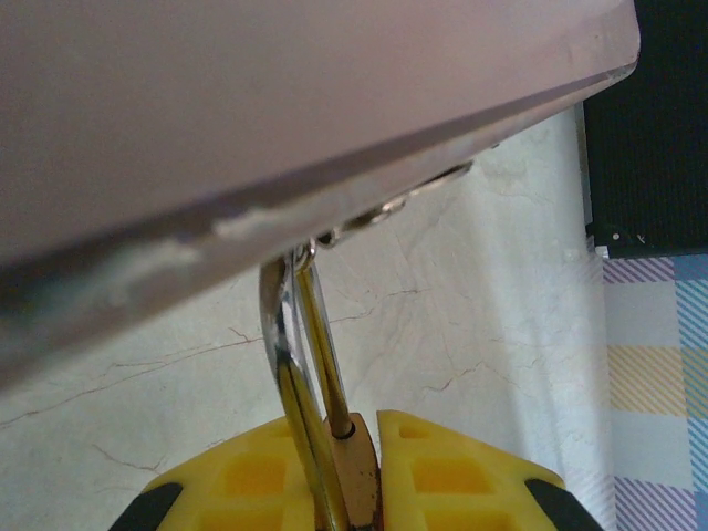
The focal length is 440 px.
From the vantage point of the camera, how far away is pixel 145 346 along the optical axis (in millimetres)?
103

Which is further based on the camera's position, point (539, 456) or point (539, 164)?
point (539, 164)

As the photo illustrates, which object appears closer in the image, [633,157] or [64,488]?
[64,488]

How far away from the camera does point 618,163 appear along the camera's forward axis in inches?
18.97

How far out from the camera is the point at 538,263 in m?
0.35

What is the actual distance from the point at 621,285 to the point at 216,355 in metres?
0.65

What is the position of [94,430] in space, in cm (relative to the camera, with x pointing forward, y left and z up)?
(9.3, 5.5, -3.6)

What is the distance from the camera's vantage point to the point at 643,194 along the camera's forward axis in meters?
0.47

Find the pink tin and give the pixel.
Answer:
(278, 100)

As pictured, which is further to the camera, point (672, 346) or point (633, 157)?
point (672, 346)

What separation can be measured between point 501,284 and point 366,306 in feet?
0.48

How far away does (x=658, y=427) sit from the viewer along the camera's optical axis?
0.56m

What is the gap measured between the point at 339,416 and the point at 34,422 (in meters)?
0.06

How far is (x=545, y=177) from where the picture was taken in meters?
0.39

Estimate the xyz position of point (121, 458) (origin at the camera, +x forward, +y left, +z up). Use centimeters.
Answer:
(9.7, 5.1, -4.3)

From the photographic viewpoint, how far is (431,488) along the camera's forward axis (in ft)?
0.21

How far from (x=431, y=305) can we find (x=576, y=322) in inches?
11.99

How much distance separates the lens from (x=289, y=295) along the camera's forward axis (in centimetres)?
6.6
